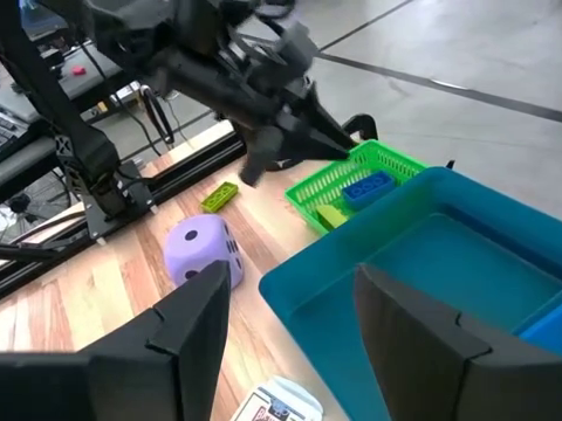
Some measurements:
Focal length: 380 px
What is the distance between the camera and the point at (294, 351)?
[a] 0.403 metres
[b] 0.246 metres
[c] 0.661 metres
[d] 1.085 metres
a
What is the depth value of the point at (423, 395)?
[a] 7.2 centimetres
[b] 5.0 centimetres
a
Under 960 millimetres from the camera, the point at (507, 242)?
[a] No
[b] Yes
b
